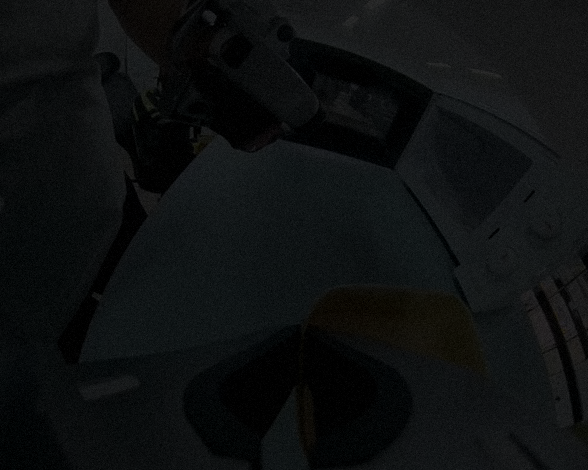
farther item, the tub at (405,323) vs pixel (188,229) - pixel (188,229)
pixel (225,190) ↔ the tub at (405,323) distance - 0.30 meters
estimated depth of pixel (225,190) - 0.29 meters
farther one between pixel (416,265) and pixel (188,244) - pixel (416,265)
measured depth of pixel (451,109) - 0.27 meters
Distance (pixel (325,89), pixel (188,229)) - 0.41 meters
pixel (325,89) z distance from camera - 0.35 meters
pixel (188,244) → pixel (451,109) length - 0.55 meters
